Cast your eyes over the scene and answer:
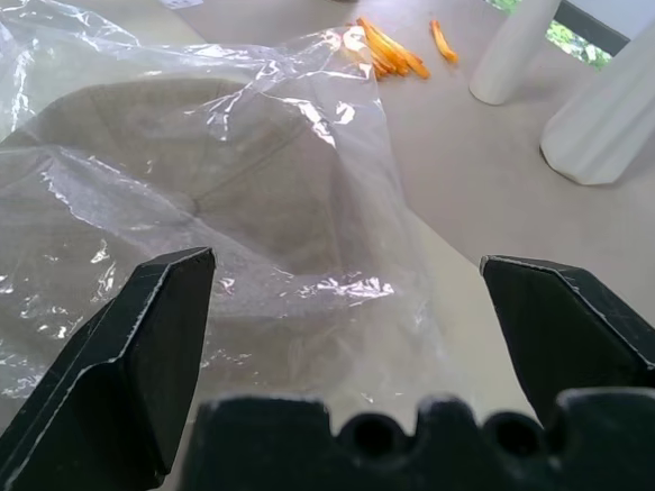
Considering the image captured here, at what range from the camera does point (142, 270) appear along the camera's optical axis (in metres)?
0.07

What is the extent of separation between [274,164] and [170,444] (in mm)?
177

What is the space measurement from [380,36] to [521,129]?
157 mm

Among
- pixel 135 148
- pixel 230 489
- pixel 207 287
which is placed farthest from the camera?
pixel 135 148

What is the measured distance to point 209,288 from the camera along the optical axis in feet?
0.32

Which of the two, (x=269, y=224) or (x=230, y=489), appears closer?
(x=230, y=489)

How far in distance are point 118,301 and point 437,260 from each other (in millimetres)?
193

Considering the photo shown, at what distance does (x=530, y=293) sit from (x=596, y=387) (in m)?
0.02

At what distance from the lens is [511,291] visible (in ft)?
0.29

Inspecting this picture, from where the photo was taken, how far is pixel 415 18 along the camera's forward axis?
455 mm

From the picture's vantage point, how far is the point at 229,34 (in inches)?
13.81

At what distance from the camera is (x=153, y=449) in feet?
0.20

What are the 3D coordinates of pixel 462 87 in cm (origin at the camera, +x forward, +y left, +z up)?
(39.2, -12.0, 14.2)

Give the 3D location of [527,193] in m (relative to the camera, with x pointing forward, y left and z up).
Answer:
(0.324, -0.147, 0.038)

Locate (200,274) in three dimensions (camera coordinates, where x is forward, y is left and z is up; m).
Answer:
(0.090, 0.026, -0.006)

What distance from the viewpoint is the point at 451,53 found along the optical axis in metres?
0.41

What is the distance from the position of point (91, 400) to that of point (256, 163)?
18.2 centimetres

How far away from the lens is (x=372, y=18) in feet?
1.43

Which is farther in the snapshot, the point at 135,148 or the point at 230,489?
the point at 135,148

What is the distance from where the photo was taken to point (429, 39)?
0.43m

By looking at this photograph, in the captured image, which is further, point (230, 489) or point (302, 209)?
point (302, 209)

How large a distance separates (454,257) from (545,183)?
5.61 inches

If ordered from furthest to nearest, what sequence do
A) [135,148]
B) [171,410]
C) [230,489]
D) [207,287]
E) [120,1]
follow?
[120,1]
[135,148]
[207,287]
[171,410]
[230,489]
